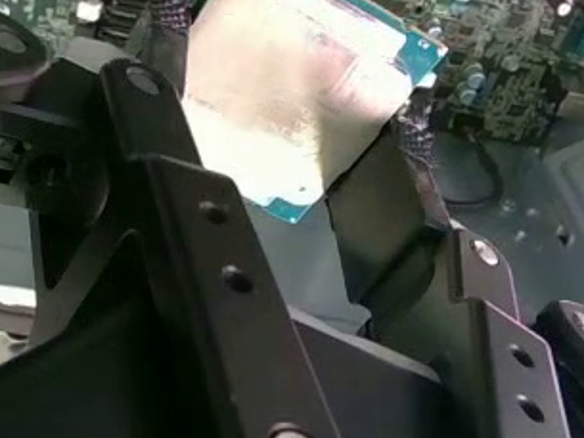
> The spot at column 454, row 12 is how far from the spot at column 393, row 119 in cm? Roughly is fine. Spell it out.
twenty centimetres
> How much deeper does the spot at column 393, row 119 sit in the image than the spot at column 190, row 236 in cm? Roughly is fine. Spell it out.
six centimetres
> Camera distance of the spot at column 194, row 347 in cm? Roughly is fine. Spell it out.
seven centimetres
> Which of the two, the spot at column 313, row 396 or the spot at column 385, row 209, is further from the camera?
the spot at column 385, row 209
